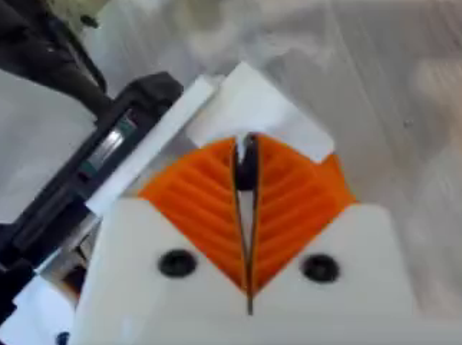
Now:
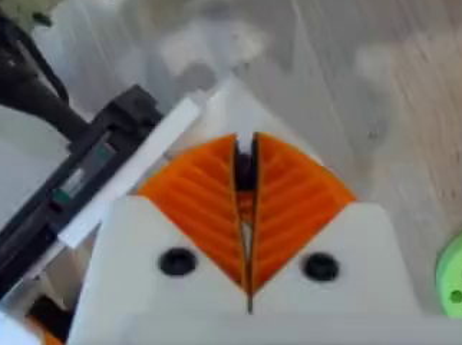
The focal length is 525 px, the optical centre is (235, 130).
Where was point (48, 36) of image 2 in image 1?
[94, 36]
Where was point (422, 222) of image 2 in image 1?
[461, 212]
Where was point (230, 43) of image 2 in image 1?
[264, 39]
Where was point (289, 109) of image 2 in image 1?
[323, 100]
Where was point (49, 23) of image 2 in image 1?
[96, 25]
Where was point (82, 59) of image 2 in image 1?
[126, 58]
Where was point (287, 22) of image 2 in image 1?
[319, 15]
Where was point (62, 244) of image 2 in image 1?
[98, 213]
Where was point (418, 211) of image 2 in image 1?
[457, 200]
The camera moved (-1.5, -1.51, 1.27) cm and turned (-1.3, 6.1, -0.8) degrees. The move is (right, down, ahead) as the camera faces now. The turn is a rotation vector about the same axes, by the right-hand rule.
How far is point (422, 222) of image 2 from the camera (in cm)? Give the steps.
In image 1: (461, 212)
Lens distortion: small
Without the rotation = (461, 212) rotated by (1.3, -6.1, 0.8) degrees = (396, 200)
Disparity in x = 396 − 422 = -26 px
Pixels from centre = 396 − 235 = 161 px
Depth = (focal length × move right − pixels from centre × move ahead) / disparity = (525 × (-1.5) − 161 × 1.27) / (-26) = (-787.5 − 204.47) / (-26) = -991.97 / (-26) = 38.2 cm
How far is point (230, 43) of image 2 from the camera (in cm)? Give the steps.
In image 1: (264, 39)
Lens distortion: small
Without the rotation = (264, 39) rotated by (1.3, -6.1, 0.8) degrees = (209, 27)
Disparity in x = 209 − 230 = -21 px
Pixels from centre = 209 − 235 = -26 px
Depth = (focal length × move right − pixels from centre × move ahead) / disparity = (525 × (-1.5) − (-26) × 1.27) / (-21) = (-787.5 − (-33.02)) / (-21) = -754.48 / (-21) = 35.9 cm
